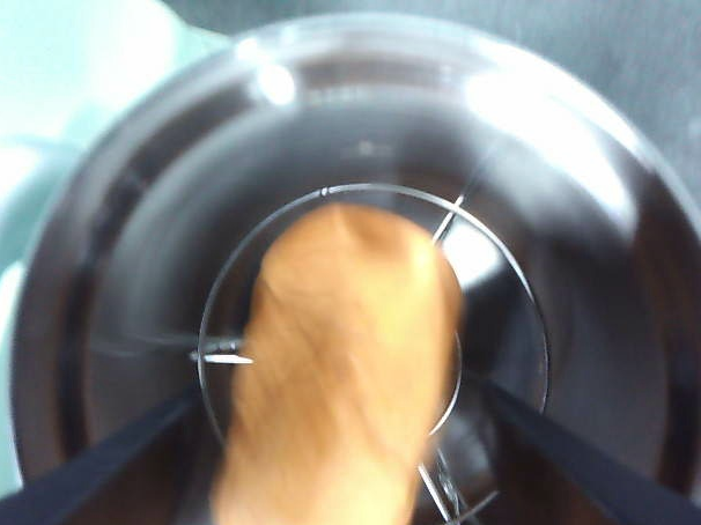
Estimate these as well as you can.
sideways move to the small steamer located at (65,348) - Left by 6 cm.
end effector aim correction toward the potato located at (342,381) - Left by 0 cm; up by 1 cm.
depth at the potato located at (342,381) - 11 cm.
